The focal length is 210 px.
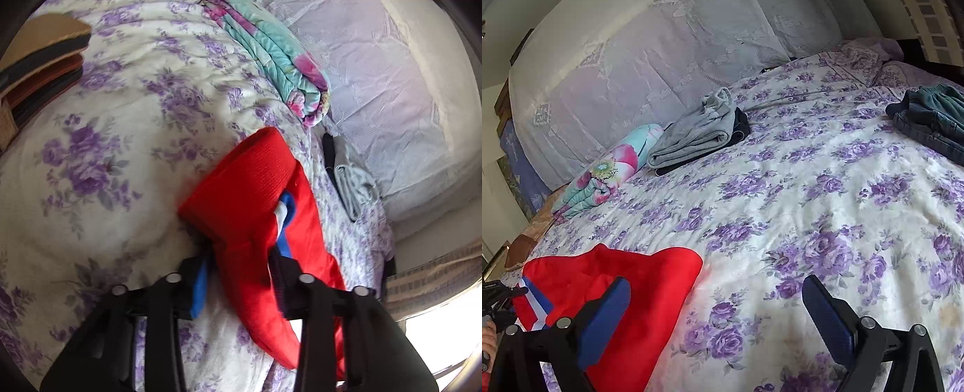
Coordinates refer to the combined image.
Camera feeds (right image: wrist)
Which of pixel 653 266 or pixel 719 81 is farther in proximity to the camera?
pixel 719 81

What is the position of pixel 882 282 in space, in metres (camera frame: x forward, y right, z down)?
(0.094, 0.096, 0.048)

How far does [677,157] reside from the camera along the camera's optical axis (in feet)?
1.662

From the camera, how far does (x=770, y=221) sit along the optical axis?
7.75 inches

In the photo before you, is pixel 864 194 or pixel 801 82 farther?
pixel 801 82

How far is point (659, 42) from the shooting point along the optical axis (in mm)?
666

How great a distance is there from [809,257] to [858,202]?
7.2 centimetres

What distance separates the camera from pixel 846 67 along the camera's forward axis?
518 mm

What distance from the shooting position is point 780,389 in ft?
0.237

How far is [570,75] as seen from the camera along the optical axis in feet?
2.357

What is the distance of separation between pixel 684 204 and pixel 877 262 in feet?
0.852

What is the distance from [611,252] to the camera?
0.790 ft

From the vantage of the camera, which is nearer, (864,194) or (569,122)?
(864,194)

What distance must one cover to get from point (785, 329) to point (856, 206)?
0.119 m

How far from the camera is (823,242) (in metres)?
0.146

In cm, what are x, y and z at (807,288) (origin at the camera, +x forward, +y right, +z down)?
(9.6, 4.3, 4.6)

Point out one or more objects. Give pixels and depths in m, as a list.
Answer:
- dark garment (740, 128): 0.500 m
- rolled floral blanket (605, 175): 0.546 m

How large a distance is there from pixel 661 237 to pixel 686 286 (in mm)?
122
